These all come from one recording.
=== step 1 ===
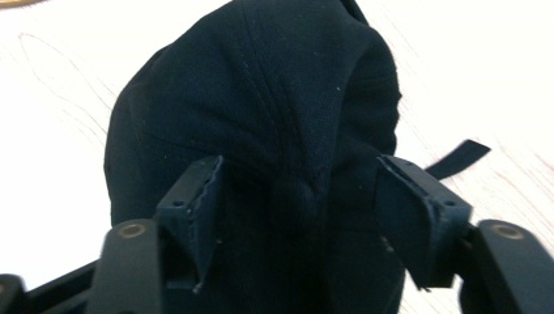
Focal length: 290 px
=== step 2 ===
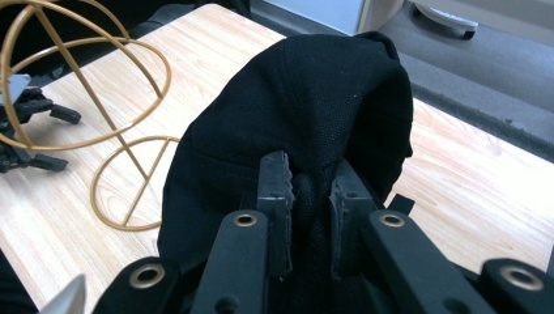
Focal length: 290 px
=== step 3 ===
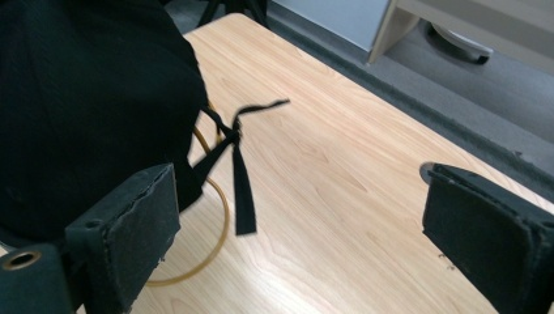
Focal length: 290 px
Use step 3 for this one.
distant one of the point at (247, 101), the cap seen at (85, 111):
point at (247, 101)
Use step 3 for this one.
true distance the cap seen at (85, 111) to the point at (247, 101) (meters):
0.39
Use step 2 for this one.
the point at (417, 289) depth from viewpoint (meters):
0.05
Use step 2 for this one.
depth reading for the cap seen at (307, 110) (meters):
0.10
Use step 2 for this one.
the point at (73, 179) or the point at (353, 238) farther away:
point at (73, 179)
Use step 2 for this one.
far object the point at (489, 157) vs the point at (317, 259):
point at (489, 157)
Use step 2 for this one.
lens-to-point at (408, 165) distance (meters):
0.43
